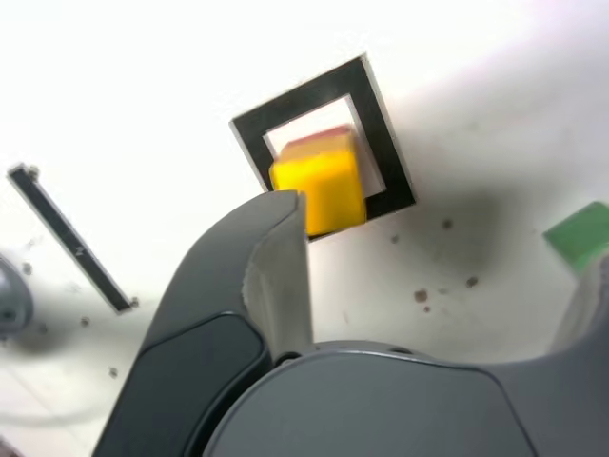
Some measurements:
the spot at pixel (321,29) distance from lens: 224mm
the spot at pixel (77,311) depth: 352mm
the spot at pixel (444,261) observed depth: 282mm
farther one between the spot at pixel (455,49) and the spot at pixel (79,168): The spot at pixel (79,168)
depth at the spot at pixel (126,78): 251mm
the spot at pixel (109,22) depth from viewpoint: 237mm
